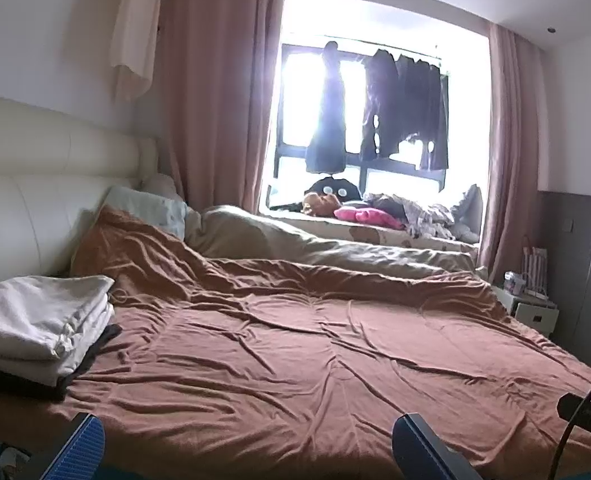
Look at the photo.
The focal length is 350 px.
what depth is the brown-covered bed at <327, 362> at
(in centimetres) 67.4 cm
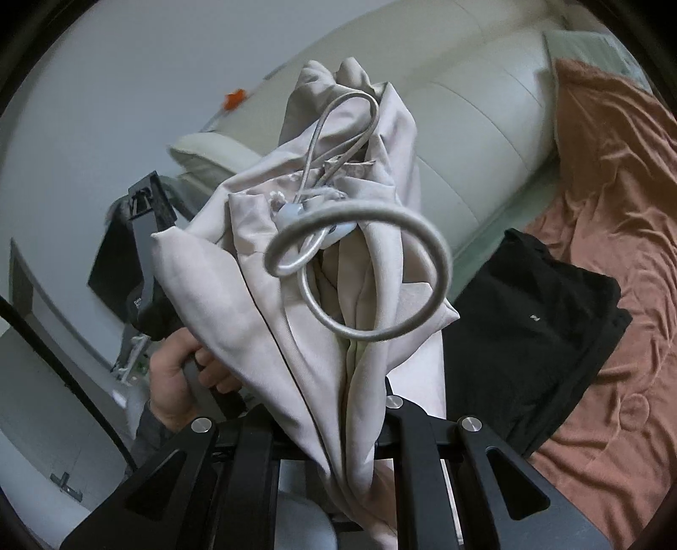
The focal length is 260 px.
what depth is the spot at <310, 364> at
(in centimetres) 7.4 cm
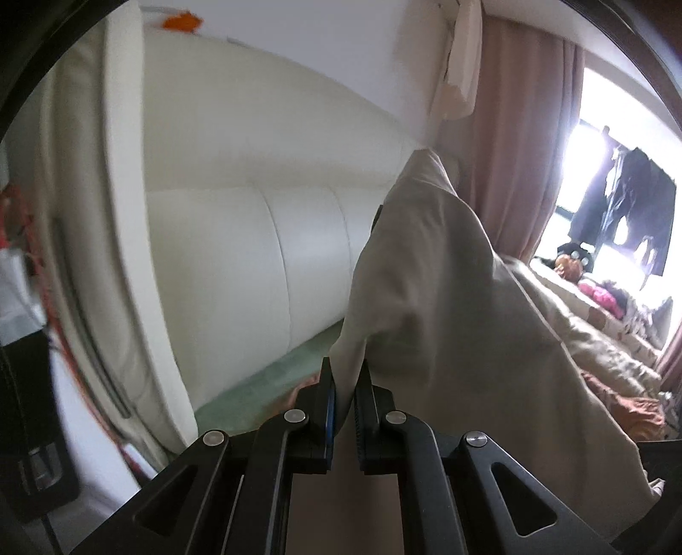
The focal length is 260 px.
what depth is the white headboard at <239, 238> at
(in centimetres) 37.3 cm
